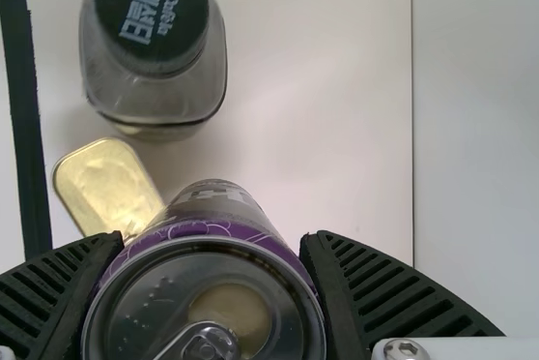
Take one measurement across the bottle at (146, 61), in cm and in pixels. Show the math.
Real size ~ 6.4 cm
Edges: (80, 61), (226, 61)
Size in pixels = 226 - 80 = 146 px
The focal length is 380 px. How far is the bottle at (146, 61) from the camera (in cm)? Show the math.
Distance = focal length * real size / size in pixels = 380 * 6.4 / 146 = 16.7 cm
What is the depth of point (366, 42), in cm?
31.6
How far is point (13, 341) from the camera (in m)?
0.073
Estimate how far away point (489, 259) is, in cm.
27.0
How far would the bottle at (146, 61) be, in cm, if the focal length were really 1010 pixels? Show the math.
Distance = focal length * real size / size in pixels = 1010 * 6.4 / 146 = 44.3 cm
